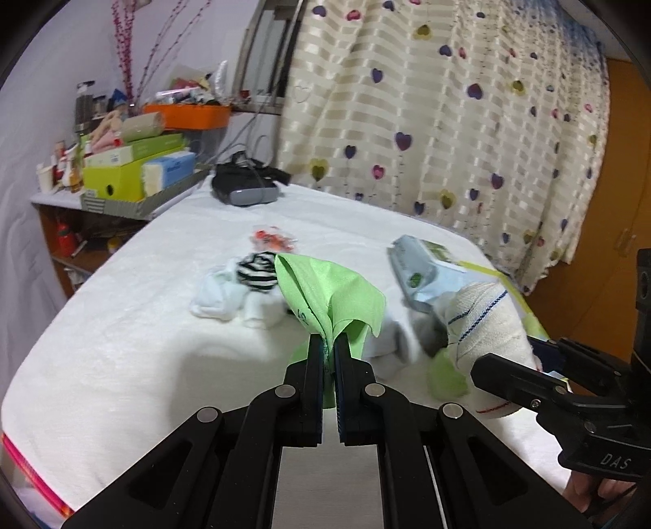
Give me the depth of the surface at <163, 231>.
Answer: ~0.345 metres
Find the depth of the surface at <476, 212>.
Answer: ~0.824 metres
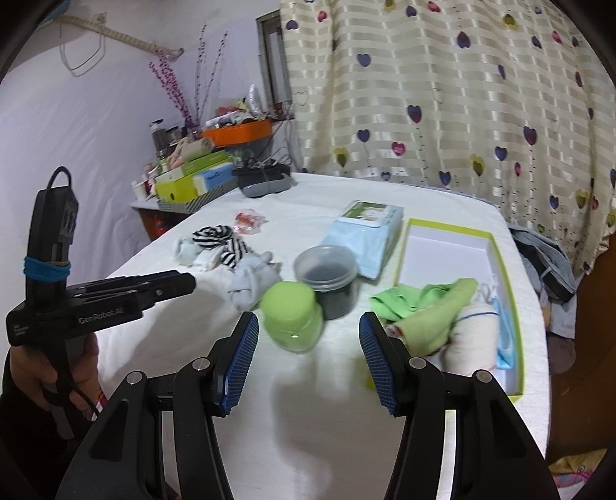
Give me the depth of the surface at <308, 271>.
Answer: ~0.251 metres
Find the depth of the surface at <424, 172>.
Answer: ~0.708 metres
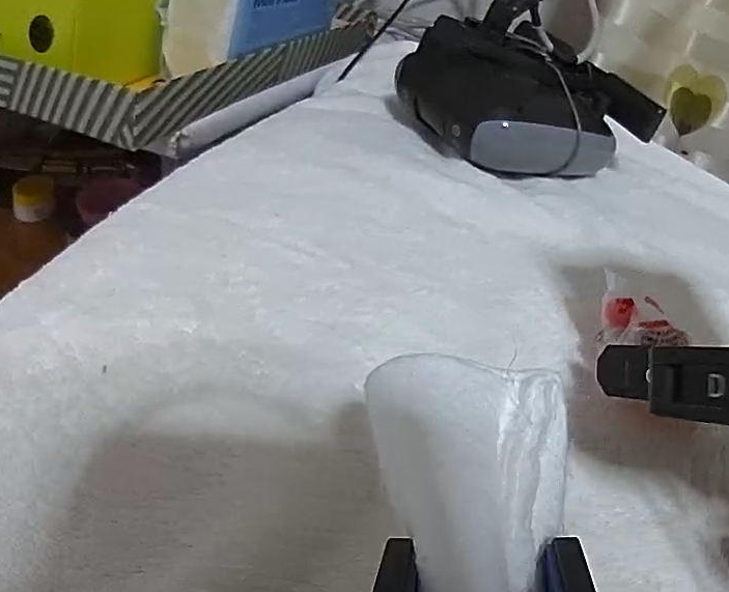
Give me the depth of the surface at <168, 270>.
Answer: ~0.245 metres
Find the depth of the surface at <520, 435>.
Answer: ~0.125 metres
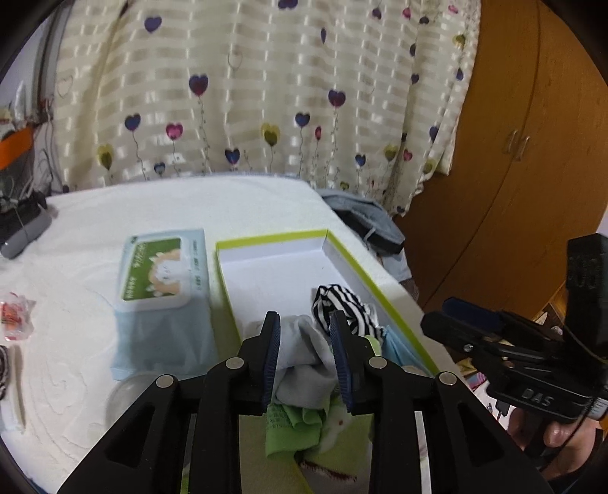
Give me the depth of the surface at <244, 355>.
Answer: ~0.087 metres
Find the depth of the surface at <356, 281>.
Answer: ~0.276 metres
